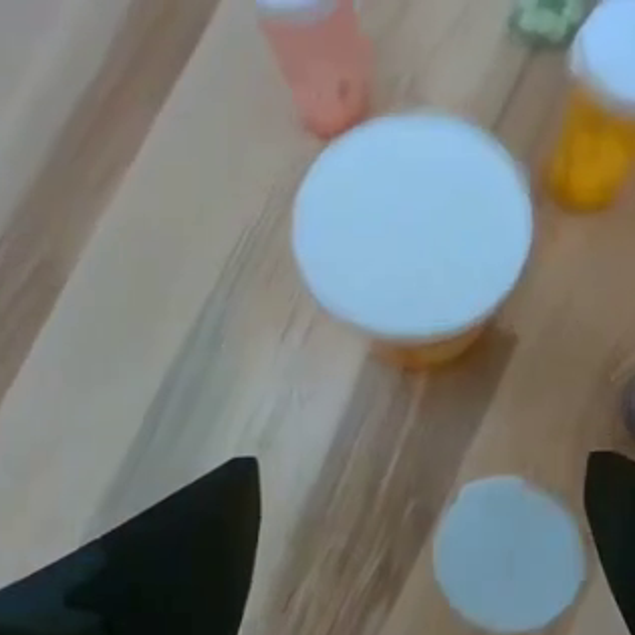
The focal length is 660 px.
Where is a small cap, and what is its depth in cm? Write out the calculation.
Pixel: (511, 555)
Edges: (440, 523), (577, 592)
Size in pixels = √((577 − 440)² + (592 − 523)²) = 153 px
True size ≈ 2.7 cm
Distance from the camera = focal length × true size ÷ size in pixels = 660 × 2.7 ÷ 153 = 11.6 cm
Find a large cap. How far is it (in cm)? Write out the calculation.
Pixel: (412, 222)
Edges: (317, 159), (508, 292)
Size in pixels = √((508 − 317)² + (292 − 159)²) = 233 px
True size ≈ 4.5 cm
Distance from the camera = focal length × true size ÷ size in pixels = 660 × 4.5 ÷ 233 = 12.7 cm
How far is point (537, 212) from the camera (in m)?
0.189
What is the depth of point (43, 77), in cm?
21.4
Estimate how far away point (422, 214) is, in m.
0.123
